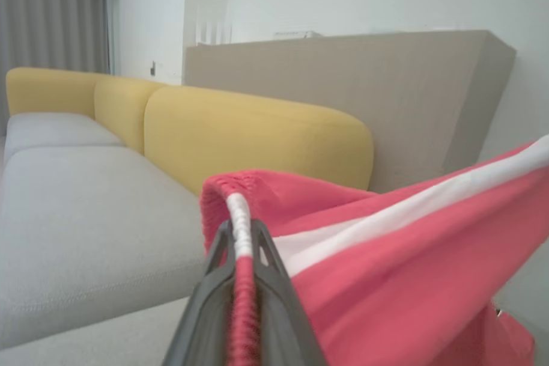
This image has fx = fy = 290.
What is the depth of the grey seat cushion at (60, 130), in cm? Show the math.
Physical size ≈ 59.7 cm
Opposite edges: (6, 138), (101, 125)
Apparent size = √((101 − 6)² + (138 − 125)²) = 96 px
Distance from the camera = focal length × physical size ÷ apparent size = 290 × 59.7 ÷ 96 = 180.3 cm
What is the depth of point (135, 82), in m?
1.750
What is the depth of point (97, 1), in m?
2.976
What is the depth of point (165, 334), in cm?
41.1
